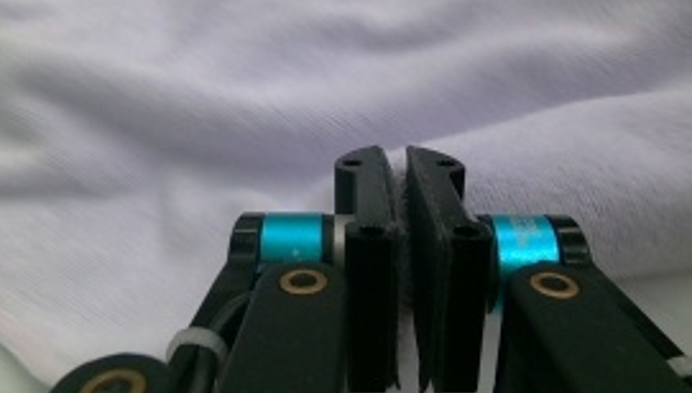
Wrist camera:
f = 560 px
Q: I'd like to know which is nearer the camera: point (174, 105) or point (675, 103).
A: Point (675, 103), it seems.
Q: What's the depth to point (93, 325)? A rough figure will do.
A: About 15 cm from the camera.
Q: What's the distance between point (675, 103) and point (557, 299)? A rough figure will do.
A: Roughly 11 cm.
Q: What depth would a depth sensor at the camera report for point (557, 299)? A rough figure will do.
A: Roughly 7 cm from the viewpoint.
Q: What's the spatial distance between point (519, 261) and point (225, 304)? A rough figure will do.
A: They're about 4 cm apart.
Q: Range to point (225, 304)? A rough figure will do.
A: Depth: 7 cm.
